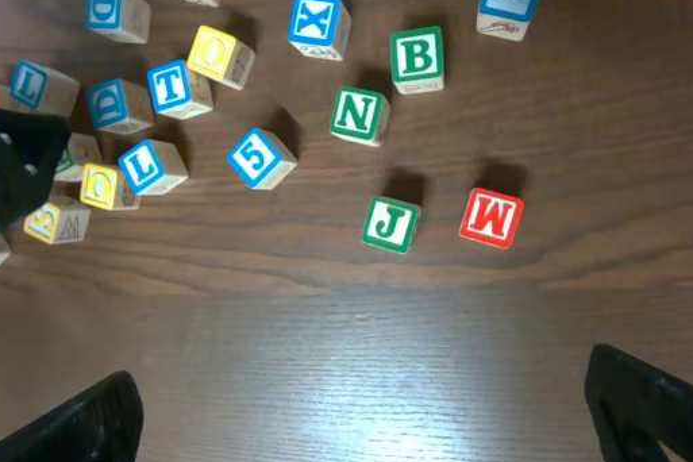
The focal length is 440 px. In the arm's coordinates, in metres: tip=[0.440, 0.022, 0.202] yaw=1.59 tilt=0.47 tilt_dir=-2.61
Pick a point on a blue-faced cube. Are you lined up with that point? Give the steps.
Blue-faced cube: at (320, 20)
Spot straight below the gripper: (423, 278)
Gap right in the picture ≈ -0.061 m
Gap up in the picture ≈ 0.163 m
Picture right, in the arm's axes = (cos(yaw), sin(yaw)) = (cos(1.59), sin(1.59)) = (-0.019, 1.000)
Picture up, in the arm's axes = (-sin(yaw), cos(yaw)) = (-1.000, -0.019)
Move = gap right * picture right + gap up * picture up = -0.061 * (-0.019, 1.000) + 0.163 * (-1.000, -0.019) = (-0.162, -0.064) m
New position = tip + move = (0.440, 0.022) + (-0.162, -0.064) = (0.278, -0.042) m
Length of the move = sqrt((-0.162)^2 + (-0.064)^2) = 0.174 m
Lined up (within 0.02 m)? 0.174 >= 0.02, so no
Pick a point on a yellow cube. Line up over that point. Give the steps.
Yellow cube: at (222, 58)
Spot straight below the gripper: (423, 278)
Gap right in the picture ≈ -0.130 m
Gap up in the picture ≈ 0.146 m
Picture right, in the arm's axes = (cos(yaw), sin(yaw)) = (cos(1.59), sin(1.59)) = (-0.019, 1.000)
Picture up, in the arm's axes = (-sin(yaw), cos(yaw)) = (-1.000, -0.019)
Move = gap right * picture right + gap up * picture up = -0.130 * (-0.019, 1.000) + 0.146 * (-1.000, -0.019) = (-0.144, -0.133) m
New position = tip + move = (0.440, 0.022) + (-0.144, -0.133) = (0.296, -0.111) m
Length of the move = sqrt((-0.144)^2 + (-0.133)^2) = 0.196 m
Already lined up (within 0.02 m)? 0.196 >= 0.02, so no
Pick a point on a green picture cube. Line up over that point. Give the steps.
Green picture cube: at (393, 215)
Spot straight below the gripper: (423, 278)
Gap right in the picture ≈ -0.016 m
Gap up in the picture ≈ 0.042 m
Picture right, in the arm's axes = (cos(yaw), sin(yaw)) = (cos(1.59), sin(1.59)) = (-0.019, 1.000)
Picture up, in the arm's axes = (-sin(yaw), cos(yaw)) = (-1.000, -0.019)
Move = gap right * picture right + gap up * picture up = -0.016 * (-0.019, 1.000) + 0.042 * (-1.000, -0.019) = (-0.042, -0.017) m
New position = tip + move = (0.440, 0.022) + (-0.042, -0.017) = (0.398, 0.005) m
Length of the move = sqrt((-0.042)^2 + (-0.017)^2) = 0.045 m
Already lined up (within 0.02 m)? 0.045 >= 0.02, so no
